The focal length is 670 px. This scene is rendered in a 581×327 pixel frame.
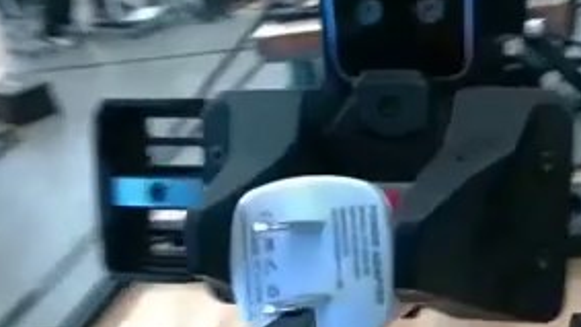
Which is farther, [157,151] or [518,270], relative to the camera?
[157,151]

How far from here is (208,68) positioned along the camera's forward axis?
435.0cm

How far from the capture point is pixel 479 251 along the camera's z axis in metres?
0.131

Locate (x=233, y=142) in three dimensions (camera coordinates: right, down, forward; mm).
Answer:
(-14, -5, 174)

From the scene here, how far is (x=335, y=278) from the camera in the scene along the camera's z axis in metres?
0.112

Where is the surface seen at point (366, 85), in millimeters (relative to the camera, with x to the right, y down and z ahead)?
(23, -23, 199)

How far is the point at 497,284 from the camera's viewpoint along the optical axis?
14.1 centimetres

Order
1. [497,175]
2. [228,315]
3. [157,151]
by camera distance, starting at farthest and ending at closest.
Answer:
1. [228,315]
2. [157,151]
3. [497,175]

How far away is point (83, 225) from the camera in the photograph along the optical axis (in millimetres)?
2996

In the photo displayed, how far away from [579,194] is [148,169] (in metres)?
0.129

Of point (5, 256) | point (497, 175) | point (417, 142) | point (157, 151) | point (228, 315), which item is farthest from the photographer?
point (5, 256)

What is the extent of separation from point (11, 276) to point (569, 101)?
2.807m

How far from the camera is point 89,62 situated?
4943mm

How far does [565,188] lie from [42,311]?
2491 millimetres

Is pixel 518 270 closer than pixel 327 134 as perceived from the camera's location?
Yes

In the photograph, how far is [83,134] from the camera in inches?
162.78

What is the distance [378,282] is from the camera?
0.364ft

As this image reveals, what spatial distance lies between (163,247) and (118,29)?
5.076 metres

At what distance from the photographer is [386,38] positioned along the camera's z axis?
20.6 cm

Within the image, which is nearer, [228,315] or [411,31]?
[411,31]

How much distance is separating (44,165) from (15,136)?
645 mm

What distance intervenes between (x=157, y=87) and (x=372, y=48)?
421.9cm

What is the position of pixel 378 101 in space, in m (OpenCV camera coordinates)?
(0.027, -0.018, 0.198)
